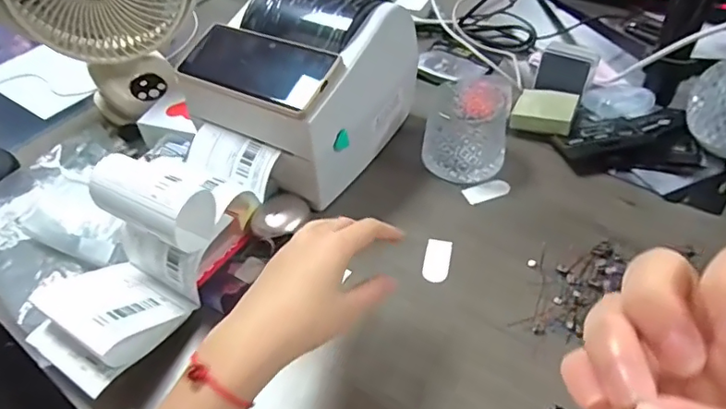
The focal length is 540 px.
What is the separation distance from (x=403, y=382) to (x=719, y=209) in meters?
0.363

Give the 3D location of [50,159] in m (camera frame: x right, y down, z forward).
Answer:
(-0.376, -0.055, 0.628)

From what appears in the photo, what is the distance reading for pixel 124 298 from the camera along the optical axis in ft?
1.528

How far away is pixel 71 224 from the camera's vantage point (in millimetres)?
535

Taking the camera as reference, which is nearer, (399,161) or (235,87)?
(235,87)

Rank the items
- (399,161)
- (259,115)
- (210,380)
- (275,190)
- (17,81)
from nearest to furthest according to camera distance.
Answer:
(210,380), (259,115), (275,190), (399,161), (17,81)

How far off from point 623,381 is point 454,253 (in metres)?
0.381

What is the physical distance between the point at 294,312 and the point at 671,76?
560 mm

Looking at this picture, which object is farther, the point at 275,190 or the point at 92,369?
the point at 275,190

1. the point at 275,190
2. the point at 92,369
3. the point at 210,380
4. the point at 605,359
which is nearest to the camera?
the point at 605,359

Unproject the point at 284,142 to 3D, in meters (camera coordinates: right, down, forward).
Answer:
(-0.075, -0.059, 0.506)

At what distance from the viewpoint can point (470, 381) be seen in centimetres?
43.7

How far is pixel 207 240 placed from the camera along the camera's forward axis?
1.528 feet

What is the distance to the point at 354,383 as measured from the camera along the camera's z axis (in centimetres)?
44.4

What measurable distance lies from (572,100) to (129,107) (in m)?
0.548

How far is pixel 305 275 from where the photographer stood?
35.2cm

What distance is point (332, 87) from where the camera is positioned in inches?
19.41

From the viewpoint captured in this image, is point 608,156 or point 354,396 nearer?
point 354,396

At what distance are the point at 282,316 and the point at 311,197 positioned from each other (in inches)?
8.88

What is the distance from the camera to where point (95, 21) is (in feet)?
2.019

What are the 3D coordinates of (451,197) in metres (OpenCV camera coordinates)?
(0.093, -0.009, 0.584)

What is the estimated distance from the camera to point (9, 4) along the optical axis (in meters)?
0.571

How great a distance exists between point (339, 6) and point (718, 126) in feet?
1.298
